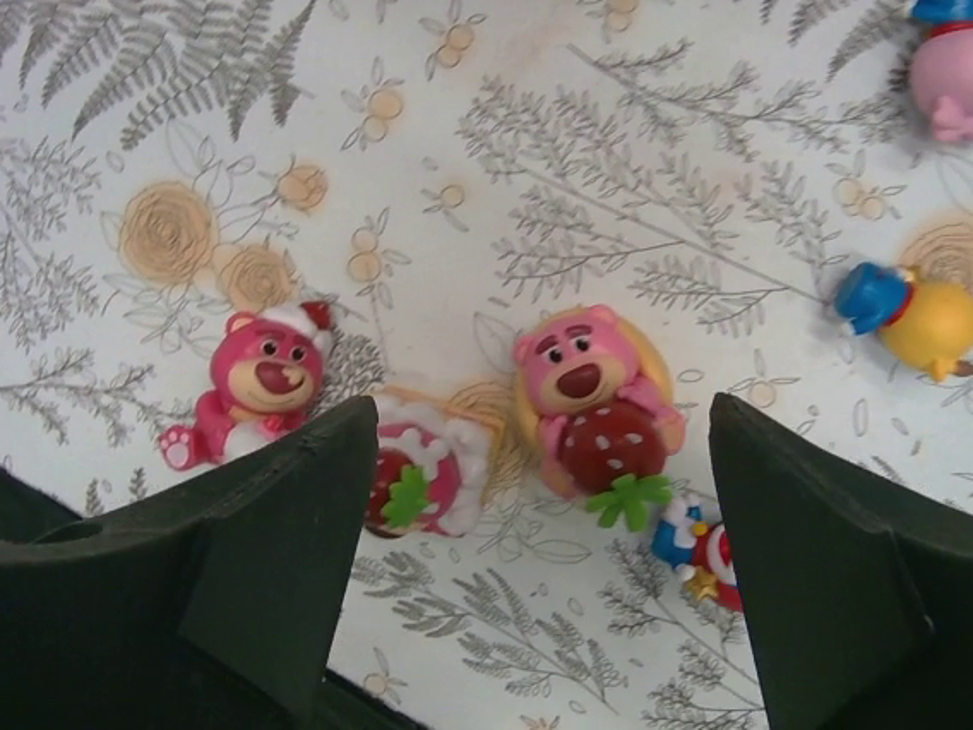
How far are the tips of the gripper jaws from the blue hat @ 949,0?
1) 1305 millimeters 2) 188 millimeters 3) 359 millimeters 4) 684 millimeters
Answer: 2) 188 millimeters
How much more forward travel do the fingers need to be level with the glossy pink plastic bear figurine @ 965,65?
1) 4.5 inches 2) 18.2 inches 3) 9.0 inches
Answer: 1) 4.5 inches
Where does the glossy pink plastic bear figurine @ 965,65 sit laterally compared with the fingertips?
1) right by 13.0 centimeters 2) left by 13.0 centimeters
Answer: 1) right by 13.0 centimeters
